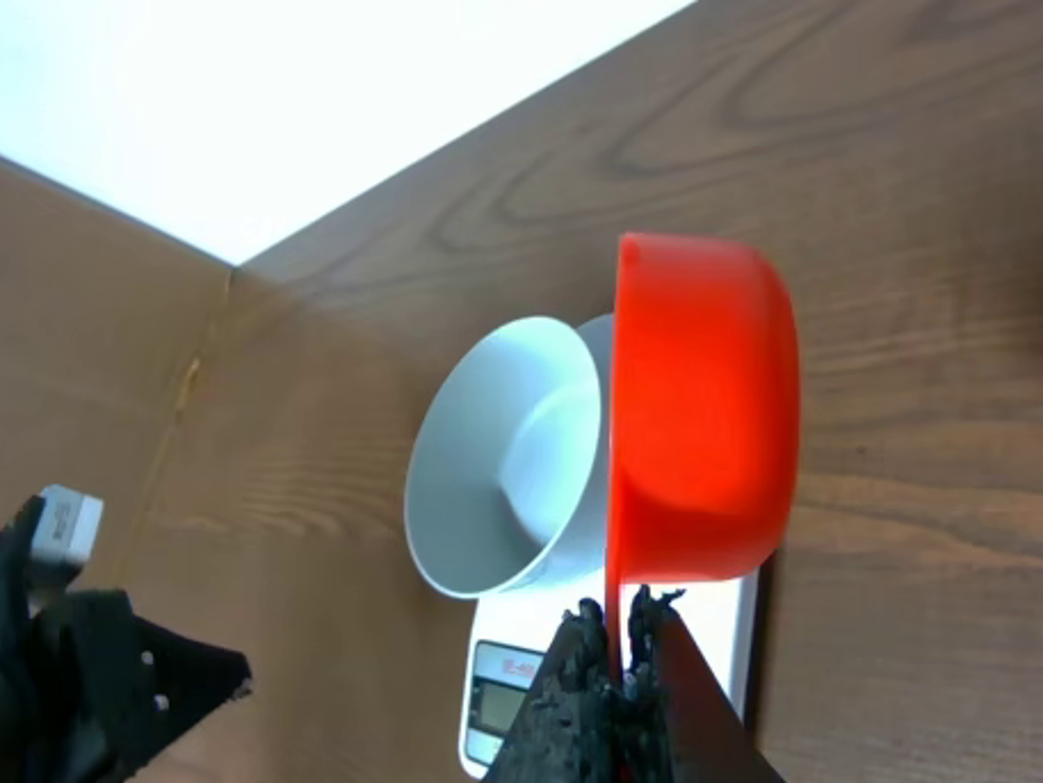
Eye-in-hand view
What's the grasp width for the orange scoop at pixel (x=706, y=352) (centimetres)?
2.4 centimetres
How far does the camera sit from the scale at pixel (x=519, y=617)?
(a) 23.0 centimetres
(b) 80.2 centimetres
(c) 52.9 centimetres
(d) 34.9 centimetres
(d) 34.9 centimetres
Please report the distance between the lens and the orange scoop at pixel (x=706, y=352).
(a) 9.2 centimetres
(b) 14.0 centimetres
(a) 9.2 centimetres
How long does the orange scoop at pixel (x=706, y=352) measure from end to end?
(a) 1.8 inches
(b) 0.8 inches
(a) 1.8 inches
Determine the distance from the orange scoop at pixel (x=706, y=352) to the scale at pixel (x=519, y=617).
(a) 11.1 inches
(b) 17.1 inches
(a) 11.1 inches
